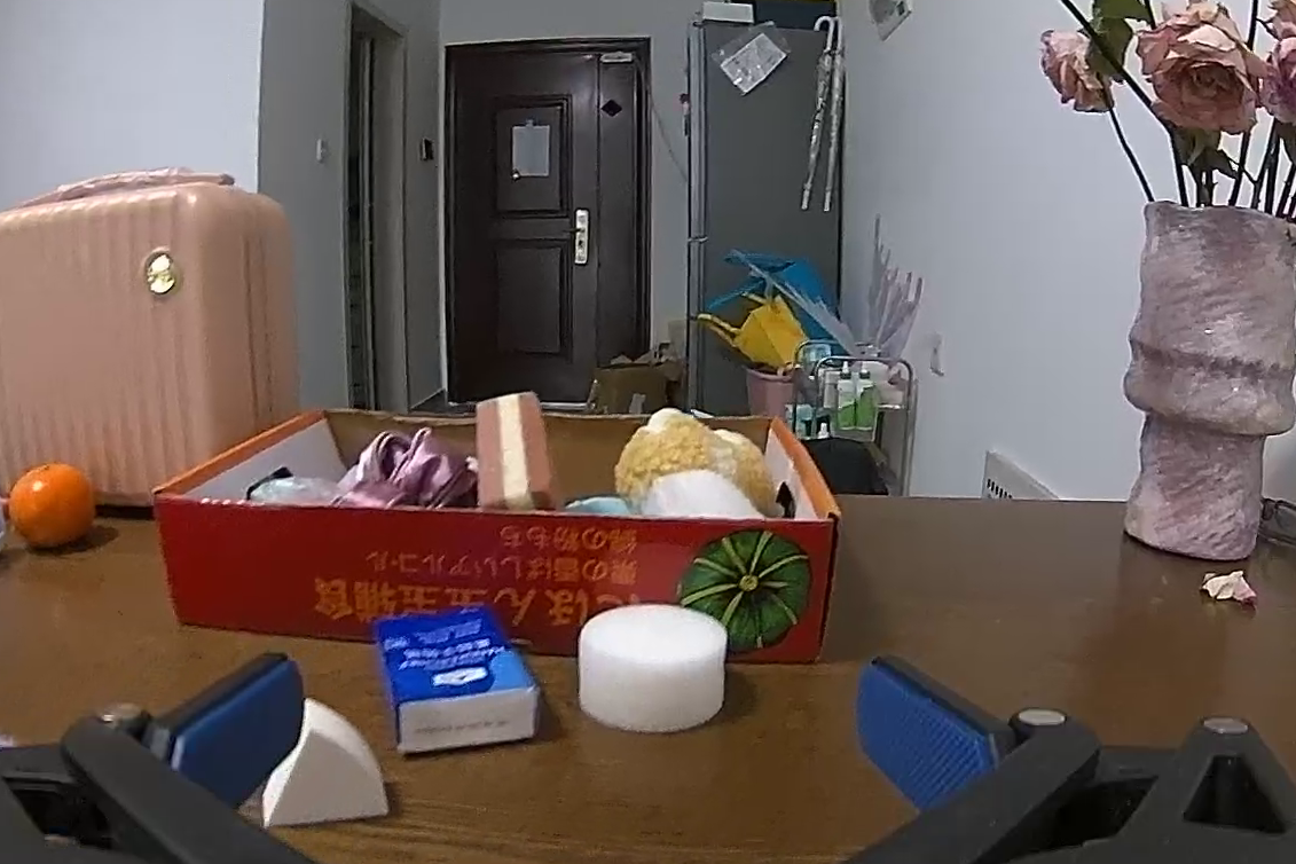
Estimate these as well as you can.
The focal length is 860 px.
Input: Is the small blue tissue pack too wide for the fingers, given they open to 130 mm? Yes or no?
Output: no
Input: If the red cardboard box near x=491, y=587 stays put, does the white foam wedge need a nudge closer to the camera or farther from the camera to meet it?
Output: farther
Input: The small blue tissue pack doesn't move. Which way, right or left, does the white foam cylinder need to travel in the image to reach it?
Output: left
Input: which way does the white foam wedge move in the image to get to the pink-and-cream sponge near x=516, y=452, up or down?
Output: up
